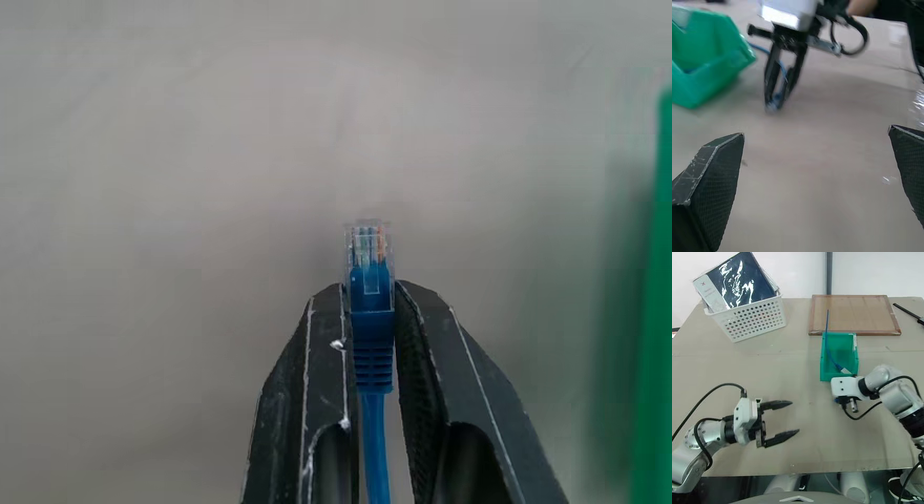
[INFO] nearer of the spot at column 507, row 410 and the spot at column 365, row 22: The spot at column 507, row 410
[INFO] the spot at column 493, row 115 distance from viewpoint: 4.6 inches
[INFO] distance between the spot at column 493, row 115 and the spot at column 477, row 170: 0.7 inches
